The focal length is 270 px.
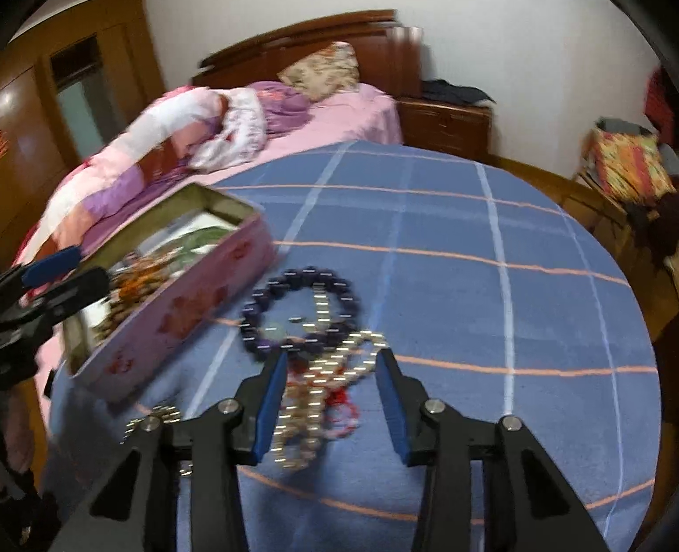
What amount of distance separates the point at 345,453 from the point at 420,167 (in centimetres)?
29.8

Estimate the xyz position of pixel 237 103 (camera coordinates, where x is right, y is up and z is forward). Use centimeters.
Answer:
(-39.3, 69.1, 85.6)

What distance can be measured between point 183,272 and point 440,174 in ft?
0.914

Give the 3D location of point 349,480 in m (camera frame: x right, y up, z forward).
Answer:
(0.006, -0.101, 0.106)

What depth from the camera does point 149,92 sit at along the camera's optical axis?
6.046 ft

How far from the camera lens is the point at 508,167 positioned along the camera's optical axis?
150.7 centimetres

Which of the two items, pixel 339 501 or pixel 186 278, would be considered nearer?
pixel 339 501

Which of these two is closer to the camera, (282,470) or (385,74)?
(282,470)

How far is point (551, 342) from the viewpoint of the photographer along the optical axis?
5.31 inches

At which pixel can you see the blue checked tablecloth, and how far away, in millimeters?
[445, 268], 192 millimeters

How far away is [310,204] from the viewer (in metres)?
0.271

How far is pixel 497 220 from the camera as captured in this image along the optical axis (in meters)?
0.219

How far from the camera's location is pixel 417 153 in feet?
1.054

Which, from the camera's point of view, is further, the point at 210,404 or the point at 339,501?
the point at 210,404

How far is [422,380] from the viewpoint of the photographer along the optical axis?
0.459ft

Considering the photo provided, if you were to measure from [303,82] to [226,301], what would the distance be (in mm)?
1563

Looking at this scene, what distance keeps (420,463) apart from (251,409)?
0.054 metres

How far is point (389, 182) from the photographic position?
11.03 inches
